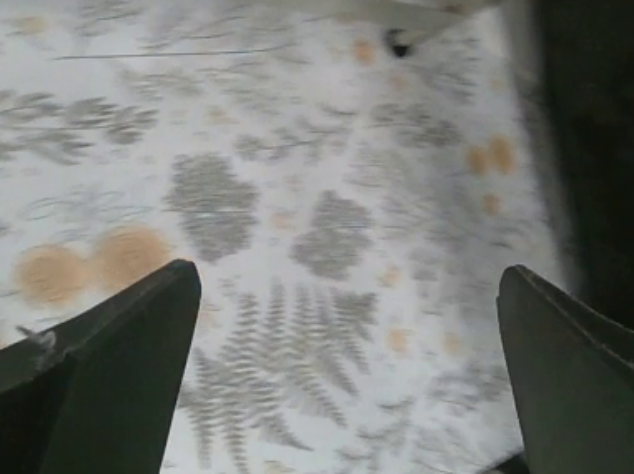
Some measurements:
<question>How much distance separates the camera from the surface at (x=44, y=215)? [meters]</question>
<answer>The surface at (x=44, y=215) sits about 0.310 m away.</answer>
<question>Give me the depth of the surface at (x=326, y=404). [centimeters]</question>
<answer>Looks like 39.8 cm.</answer>
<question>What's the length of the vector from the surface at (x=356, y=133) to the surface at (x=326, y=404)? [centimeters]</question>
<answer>About 18.5 cm apart.</answer>
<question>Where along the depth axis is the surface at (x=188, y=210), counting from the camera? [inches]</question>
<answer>Looks like 14.1 in.</answer>
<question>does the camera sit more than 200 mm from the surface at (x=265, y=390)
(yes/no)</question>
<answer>Yes</answer>
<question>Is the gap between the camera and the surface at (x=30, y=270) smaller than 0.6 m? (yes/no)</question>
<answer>Yes</answer>
